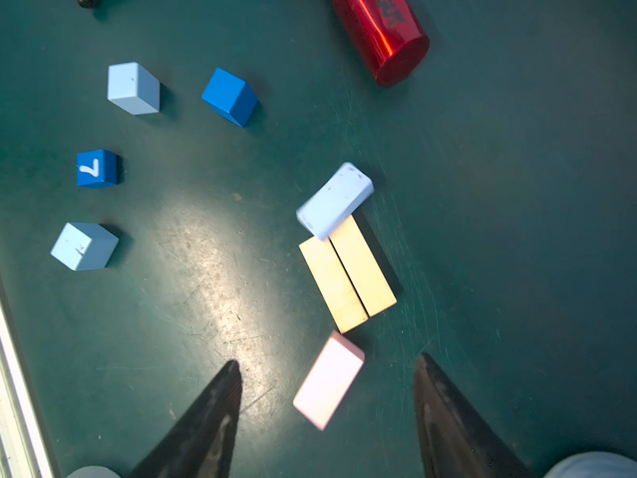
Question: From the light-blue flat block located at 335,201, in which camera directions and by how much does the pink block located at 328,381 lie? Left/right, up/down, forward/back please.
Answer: 0.01 metres to the left / 0.13 metres down / 0.01 metres back.

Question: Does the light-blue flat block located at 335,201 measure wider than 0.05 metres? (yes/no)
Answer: No.

